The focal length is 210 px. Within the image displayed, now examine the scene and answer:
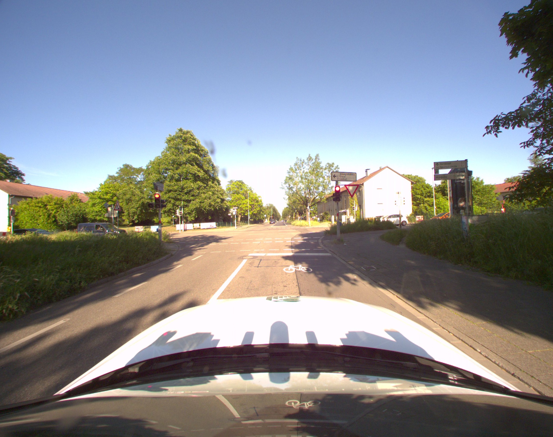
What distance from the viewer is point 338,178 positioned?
11.3 meters

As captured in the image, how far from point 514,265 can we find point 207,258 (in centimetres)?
886

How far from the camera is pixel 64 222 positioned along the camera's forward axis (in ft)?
108

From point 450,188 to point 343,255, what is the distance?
15829 millimetres

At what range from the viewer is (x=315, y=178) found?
35.6 meters

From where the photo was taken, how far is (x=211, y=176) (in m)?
36.4

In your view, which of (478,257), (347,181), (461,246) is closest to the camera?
(478,257)

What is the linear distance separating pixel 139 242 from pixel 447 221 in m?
12.9

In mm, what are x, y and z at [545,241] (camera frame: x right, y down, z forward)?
(6048, 543, 4721)

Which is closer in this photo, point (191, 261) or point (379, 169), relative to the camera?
point (191, 261)

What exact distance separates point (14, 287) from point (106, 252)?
8.99 feet

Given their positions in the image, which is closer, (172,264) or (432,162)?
(432,162)

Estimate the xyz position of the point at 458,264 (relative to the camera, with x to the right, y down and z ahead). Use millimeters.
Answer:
(4890, 1282, 5689)

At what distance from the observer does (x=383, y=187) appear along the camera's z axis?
38.4 metres

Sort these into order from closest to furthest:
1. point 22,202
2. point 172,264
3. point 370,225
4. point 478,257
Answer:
point 478,257, point 172,264, point 370,225, point 22,202

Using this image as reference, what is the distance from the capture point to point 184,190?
31.5 metres

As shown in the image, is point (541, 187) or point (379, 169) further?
point (379, 169)

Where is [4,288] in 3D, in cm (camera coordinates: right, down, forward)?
(-502, 128, 376)

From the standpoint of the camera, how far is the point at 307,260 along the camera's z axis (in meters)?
7.35

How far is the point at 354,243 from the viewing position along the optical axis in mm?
10592

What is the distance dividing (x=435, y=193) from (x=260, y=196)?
123 ft

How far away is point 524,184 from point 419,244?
12.2 feet

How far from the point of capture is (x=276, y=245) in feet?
37.3
